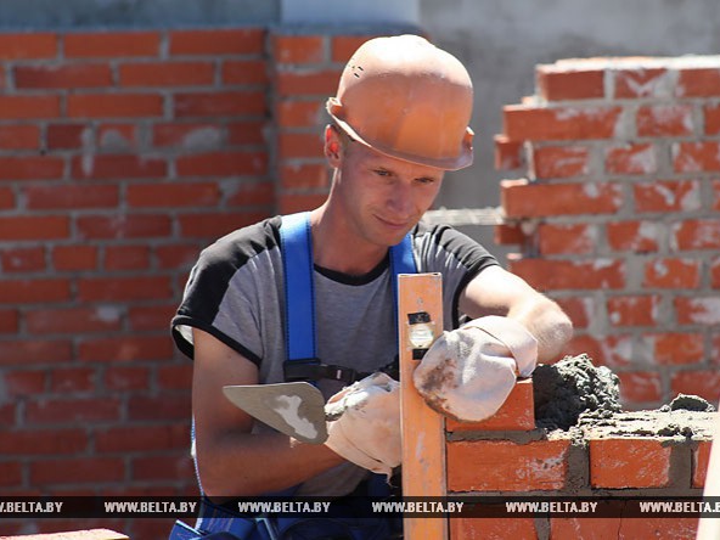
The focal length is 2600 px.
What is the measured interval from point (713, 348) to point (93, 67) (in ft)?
7.82

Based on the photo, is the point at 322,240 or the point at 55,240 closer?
the point at 322,240

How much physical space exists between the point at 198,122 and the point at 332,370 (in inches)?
135

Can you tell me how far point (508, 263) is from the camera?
8815mm

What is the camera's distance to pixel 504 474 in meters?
5.01

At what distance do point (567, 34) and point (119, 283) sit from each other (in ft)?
14.1

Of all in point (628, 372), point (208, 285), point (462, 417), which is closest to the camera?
point (462, 417)

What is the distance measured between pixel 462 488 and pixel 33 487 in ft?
15.0

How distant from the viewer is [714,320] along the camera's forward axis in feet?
28.3

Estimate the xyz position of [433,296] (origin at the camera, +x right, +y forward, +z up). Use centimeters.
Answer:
(13, 465, -5)

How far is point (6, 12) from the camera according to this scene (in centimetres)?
914

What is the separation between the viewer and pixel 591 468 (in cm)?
506

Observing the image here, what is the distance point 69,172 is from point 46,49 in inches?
17.8

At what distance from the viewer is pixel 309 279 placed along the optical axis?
610 cm

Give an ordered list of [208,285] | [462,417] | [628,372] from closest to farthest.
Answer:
[462,417] < [208,285] < [628,372]

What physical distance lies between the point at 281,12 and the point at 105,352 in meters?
1.37

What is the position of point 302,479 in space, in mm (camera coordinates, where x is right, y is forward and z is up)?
(-125, 5601, -452)

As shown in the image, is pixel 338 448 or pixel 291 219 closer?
pixel 338 448

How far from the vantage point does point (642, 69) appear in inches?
335

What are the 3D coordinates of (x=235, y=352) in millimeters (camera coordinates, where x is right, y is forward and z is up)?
(-285, 5944, -188)

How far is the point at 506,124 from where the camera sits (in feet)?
28.3

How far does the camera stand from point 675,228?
28.2 feet

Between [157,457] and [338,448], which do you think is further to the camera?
[157,457]
